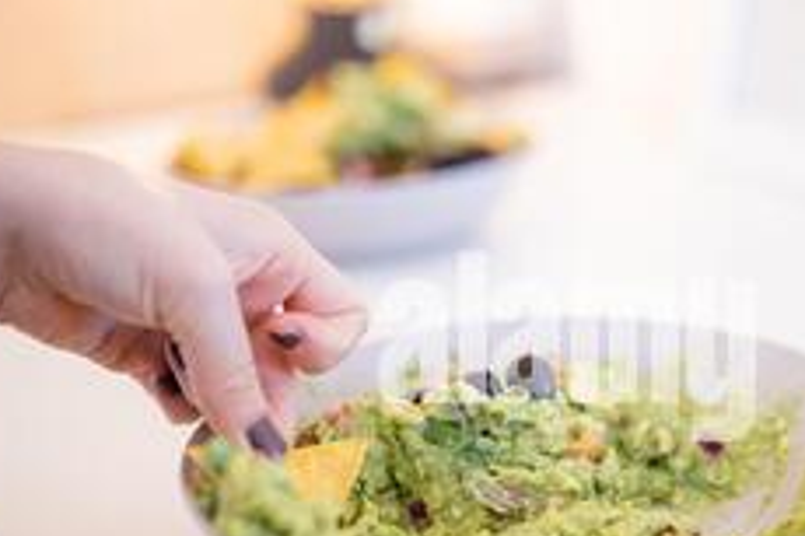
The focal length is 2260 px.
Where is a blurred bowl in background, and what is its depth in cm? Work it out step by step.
Pixel: (400, 208)
Edge pixels: (295, 225), (509, 183)
Apparent span = √((509 - 295)² + (225 - 183)²) = 218 px
Physical span ≈ 10.9 cm
Distance from the camera = focal length · physical span / apparent span = 2260 · 10.9 / 218 = 113.0 cm
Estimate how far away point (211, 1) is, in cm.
144.0
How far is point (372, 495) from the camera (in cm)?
84.6
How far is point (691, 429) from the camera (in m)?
0.888
